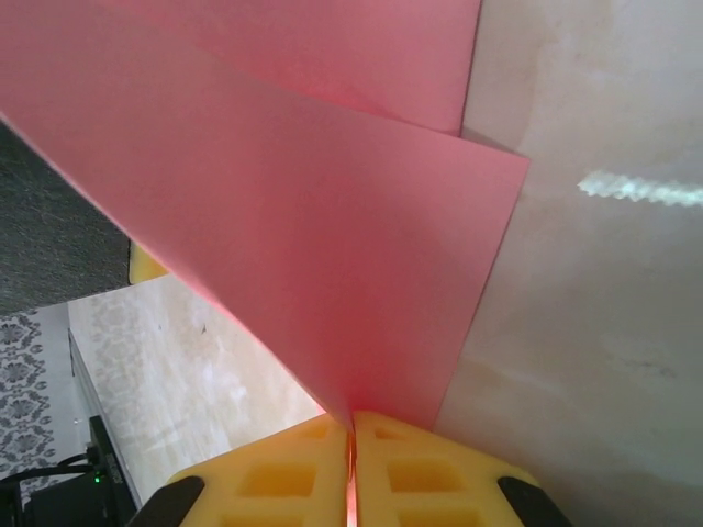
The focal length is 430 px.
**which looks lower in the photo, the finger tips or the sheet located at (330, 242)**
The finger tips are lower in the photo.

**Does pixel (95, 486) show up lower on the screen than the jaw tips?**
Yes.

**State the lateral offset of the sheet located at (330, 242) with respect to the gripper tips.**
I need to move sideways to line up with the sheet located at (330, 242), and the move is 0.4 centimetres left.

